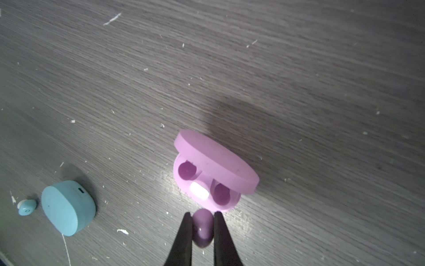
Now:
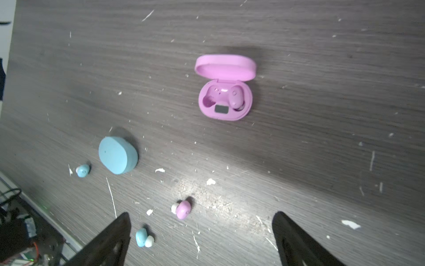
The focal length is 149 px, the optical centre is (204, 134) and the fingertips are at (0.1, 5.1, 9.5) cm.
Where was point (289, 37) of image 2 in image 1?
[306, 116]
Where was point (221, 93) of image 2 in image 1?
[203, 173]
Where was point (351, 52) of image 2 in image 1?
[381, 161]
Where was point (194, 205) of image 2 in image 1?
out of view
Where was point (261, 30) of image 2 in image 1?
[269, 94]
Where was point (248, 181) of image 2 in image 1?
out of view
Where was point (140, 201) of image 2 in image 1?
[97, 258]
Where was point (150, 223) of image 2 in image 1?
out of view
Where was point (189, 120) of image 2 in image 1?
[161, 184]
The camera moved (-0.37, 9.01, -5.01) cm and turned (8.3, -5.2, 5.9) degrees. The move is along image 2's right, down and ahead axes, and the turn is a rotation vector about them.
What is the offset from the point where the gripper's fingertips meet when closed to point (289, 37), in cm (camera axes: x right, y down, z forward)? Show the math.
In image 1: (306, 116)
Lens distortion: small
With the camera's turn undone = (306, 116) rotated by (-8.3, 5.2, -5.9) degrees = (324, 125)
Shift in y = 125 − 37 = 88 px
Pixels from centre = 125 − 134 = -9 px
Depth = (focal length × move down − pixels from centre × move ahead) ÷ shift = (149 × 9.01 − (-9) × (-5.01)) ÷ 88 = (1342.49 − 45.09) ÷ 88 = 1297.4 ÷ 88 = 14.7 cm
Right of the camera ≈ 8.4 cm
Down from the camera ≈ -8.9 cm
Offset = (right, down, depth) − fingertips = (8.4, -8.9, 14.7) − (0.1, 5.1, 9.5) = (8.3, -14.0, 5.2) cm
Would closing now pinch that exact spot? no
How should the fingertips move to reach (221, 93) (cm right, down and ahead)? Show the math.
In image 1: (203, 173)
Lens distortion: small
With the camera's turn undone = (203, 173) rotated by (-8.3, 5.2, -5.9) degrees = (222, 197)
Shift in y = 197 − 93 = 104 px
Pixels from centre = 197 − 134 = 63 px
Depth = (focal length × move down − pixels from centre × move ahead) ÷ shift = (149 × 9.01 − 63 × (-5.01)) ÷ 104 = (1342.49 − (-315.63)) ÷ 104 = 1658.12 ÷ 104 = 15.9 cm
Right of the camera ≈ 1.8 cm
Down from the camera ≈ -4.1 cm
Offset = (right, down, depth) − fingertips = (1.8, -4.1, 15.9) − (0.1, 5.1, 9.5) = (1.7, -9.2, 6.4) cm
Would closing now pinch that exact spot? no
